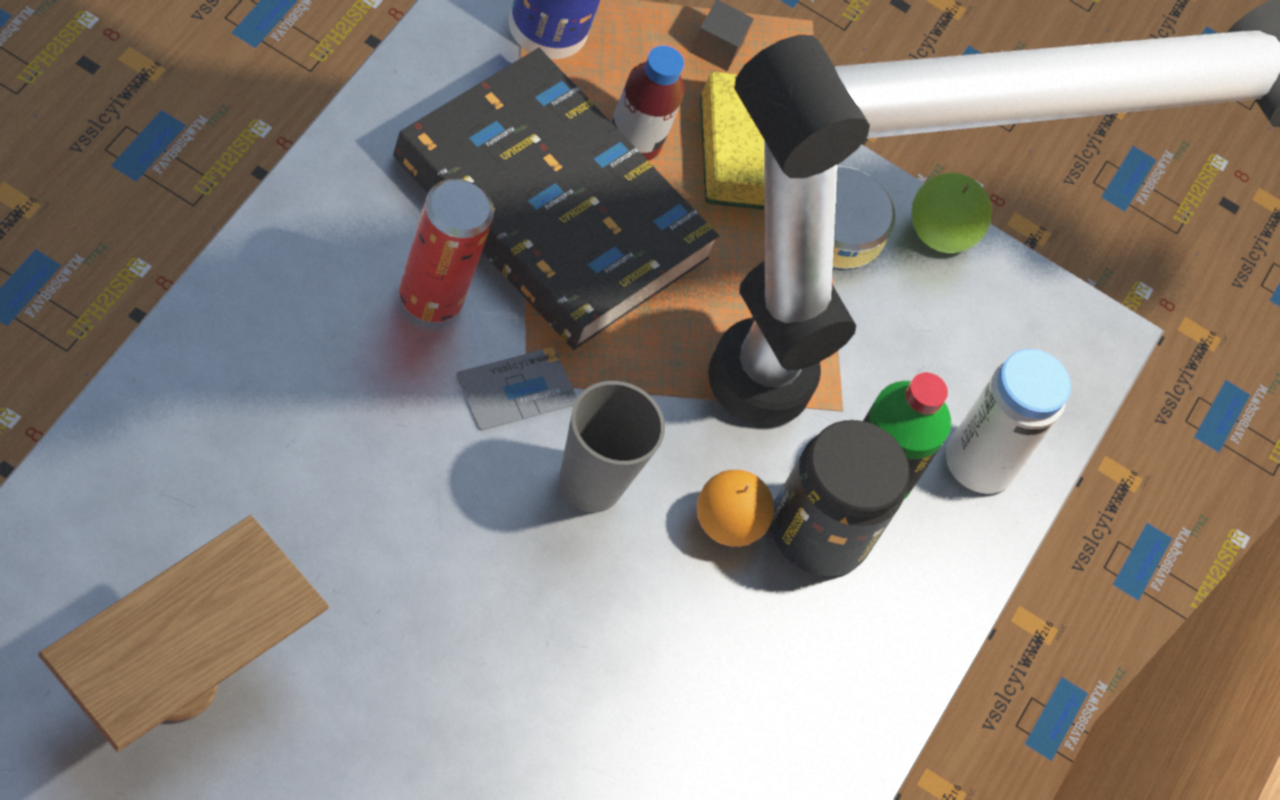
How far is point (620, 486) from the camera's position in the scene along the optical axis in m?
2.227

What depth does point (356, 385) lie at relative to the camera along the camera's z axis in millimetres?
2278

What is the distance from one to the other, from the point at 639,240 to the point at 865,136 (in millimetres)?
431

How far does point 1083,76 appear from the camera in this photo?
2.049 metres

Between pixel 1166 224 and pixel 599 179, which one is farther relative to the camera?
pixel 1166 224

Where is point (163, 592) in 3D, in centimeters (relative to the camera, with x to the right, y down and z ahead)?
(-33.4, 13.5, 205.1)

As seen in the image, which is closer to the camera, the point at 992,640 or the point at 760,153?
the point at 760,153

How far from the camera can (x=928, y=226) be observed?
2.436 metres

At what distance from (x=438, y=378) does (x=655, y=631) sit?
0.267 meters

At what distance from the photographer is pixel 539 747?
216.0cm

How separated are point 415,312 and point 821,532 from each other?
0.368 metres

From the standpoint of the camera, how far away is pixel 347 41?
10.502 ft

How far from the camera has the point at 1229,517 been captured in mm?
3156

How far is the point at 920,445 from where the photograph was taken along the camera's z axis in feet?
7.393

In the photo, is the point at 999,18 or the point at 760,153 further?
the point at 999,18

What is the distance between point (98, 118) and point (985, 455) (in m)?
1.188

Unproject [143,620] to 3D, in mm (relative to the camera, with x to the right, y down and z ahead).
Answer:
(-346, 154, 2036)

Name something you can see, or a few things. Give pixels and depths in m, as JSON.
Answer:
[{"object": "block", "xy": [721, 35], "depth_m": 2.488}, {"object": "bottle", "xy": [651, 100], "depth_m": 2.377}]
